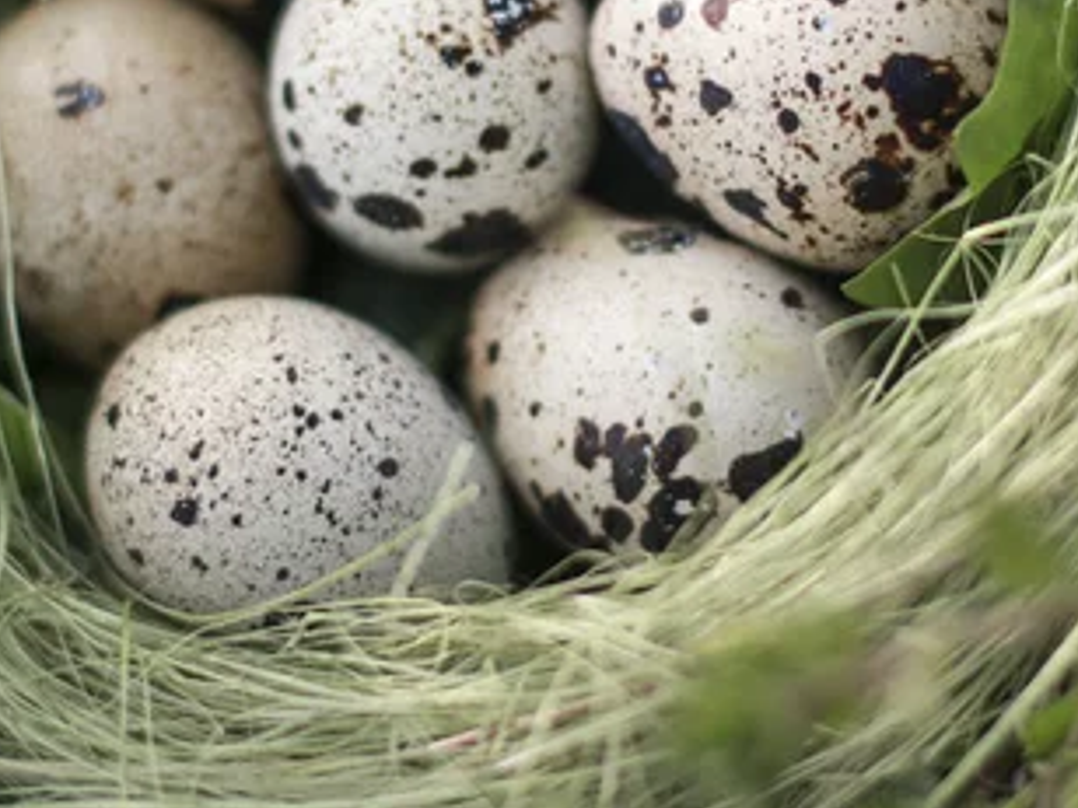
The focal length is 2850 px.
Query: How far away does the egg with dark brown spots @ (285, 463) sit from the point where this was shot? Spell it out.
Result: Two hundred twenty-eight millimetres.
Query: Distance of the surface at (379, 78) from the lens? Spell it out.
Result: Two hundred thirty-nine millimetres.
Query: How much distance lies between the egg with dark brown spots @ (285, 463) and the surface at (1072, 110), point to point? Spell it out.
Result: Seventy millimetres.
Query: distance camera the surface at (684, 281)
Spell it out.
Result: Two hundred thirty-seven millimetres.
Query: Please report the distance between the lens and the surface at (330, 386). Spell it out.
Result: Two hundred thirty-two millimetres.
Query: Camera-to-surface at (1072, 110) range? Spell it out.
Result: Two hundred thirty-four millimetres.
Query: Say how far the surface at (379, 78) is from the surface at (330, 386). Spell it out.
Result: Twenty-six millimetres.
